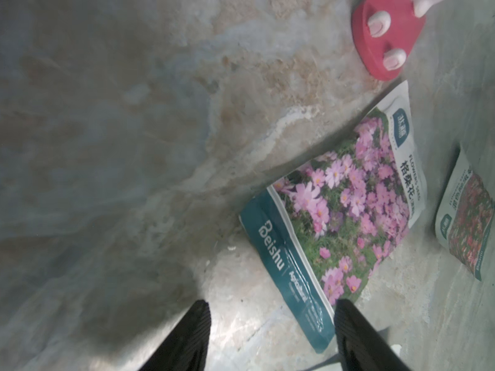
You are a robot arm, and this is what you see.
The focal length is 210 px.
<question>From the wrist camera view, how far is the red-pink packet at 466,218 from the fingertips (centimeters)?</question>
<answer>approx. 29.4 cm</answer>
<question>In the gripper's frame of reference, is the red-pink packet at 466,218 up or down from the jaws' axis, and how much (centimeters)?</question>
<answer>down 6.0 cm</answer>
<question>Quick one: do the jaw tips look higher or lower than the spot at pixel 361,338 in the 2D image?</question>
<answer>higher</answer>
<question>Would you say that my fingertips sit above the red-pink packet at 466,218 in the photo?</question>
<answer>no</answer>
